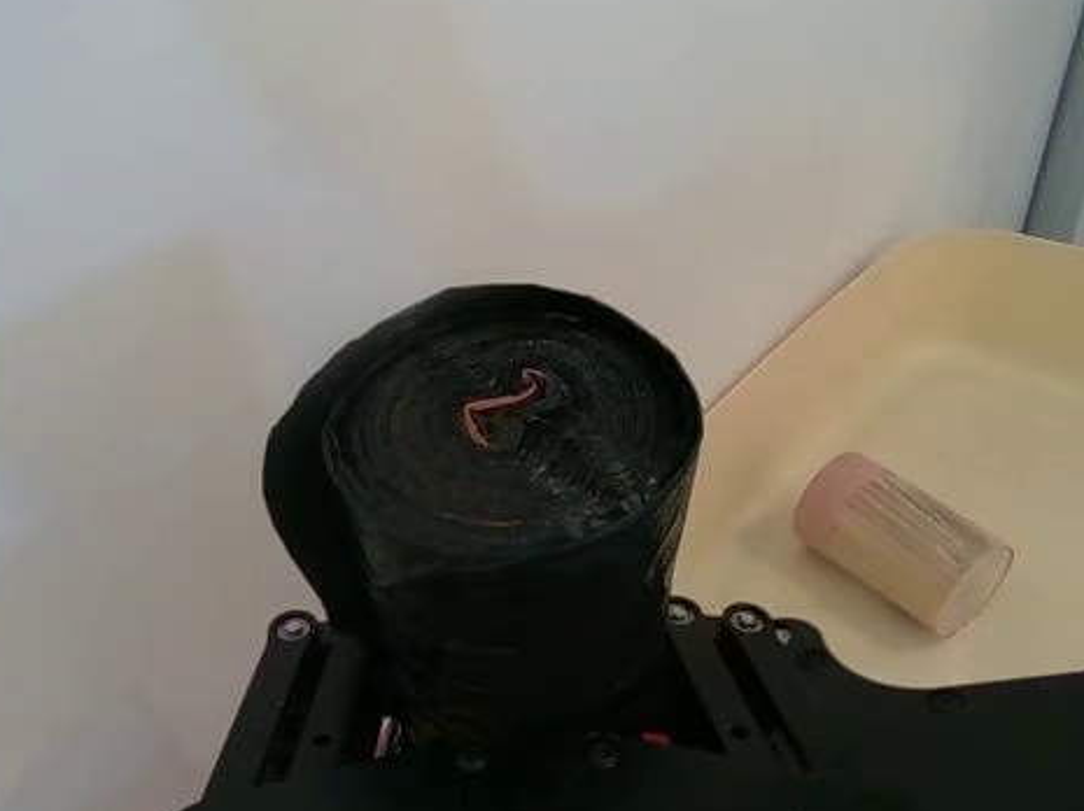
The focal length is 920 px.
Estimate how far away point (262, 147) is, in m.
0.203
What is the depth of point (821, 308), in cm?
46.6
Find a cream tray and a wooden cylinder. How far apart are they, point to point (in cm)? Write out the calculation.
Cream tray: at (1050, 339), depth ≈ 51.9 cm
Wooden cylinder: at (903, 544), depth ≈ 38.9 cm
Gap across the image ≈ 17.5 cm
Depth gap = 51.9 - 38.9 = 13.0 cm
Total distance = √(gap across the image² + depth gap²) = √(17.5² + 13.0²) = 21.8 cm
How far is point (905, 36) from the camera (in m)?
0.413
